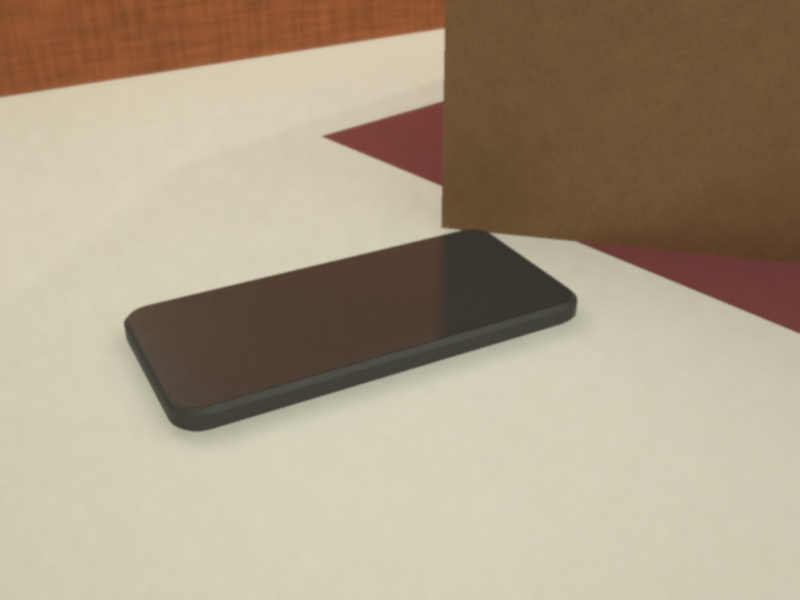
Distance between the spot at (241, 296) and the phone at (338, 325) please Straight line: 4.0 centimeters.
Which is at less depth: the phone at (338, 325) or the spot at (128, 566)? The spot at (128, 566), by the look of it.
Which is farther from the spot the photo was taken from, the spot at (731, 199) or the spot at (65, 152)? The spot at (65, 152) is farther.
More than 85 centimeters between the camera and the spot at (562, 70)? No
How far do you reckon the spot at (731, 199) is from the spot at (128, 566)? That's roughly 25.4 centimeters.
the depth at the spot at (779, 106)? It's 33.9 centimeters away.
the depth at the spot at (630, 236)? Depth: 37.6 centimeters.
